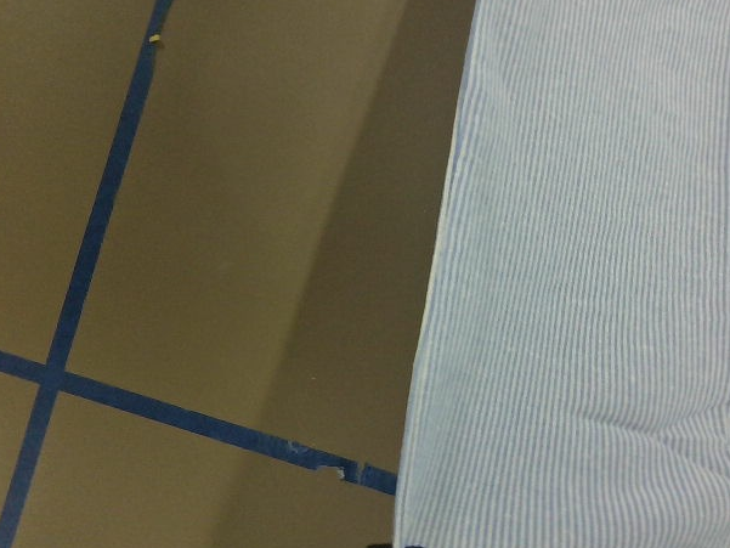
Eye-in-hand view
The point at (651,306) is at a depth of 9.8 in.
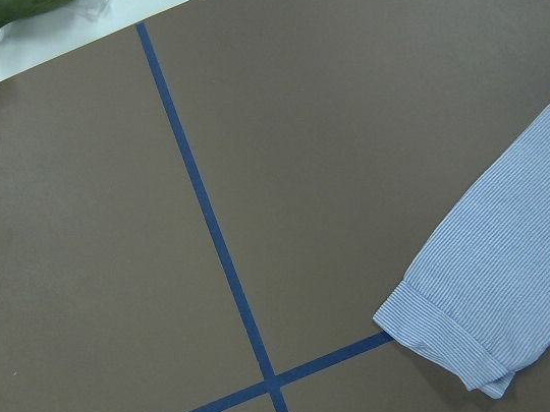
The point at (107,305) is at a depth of 17.3 in.
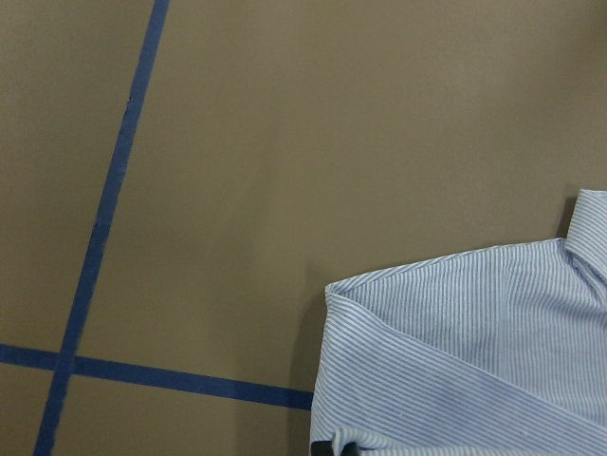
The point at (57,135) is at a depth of 10.6 in.
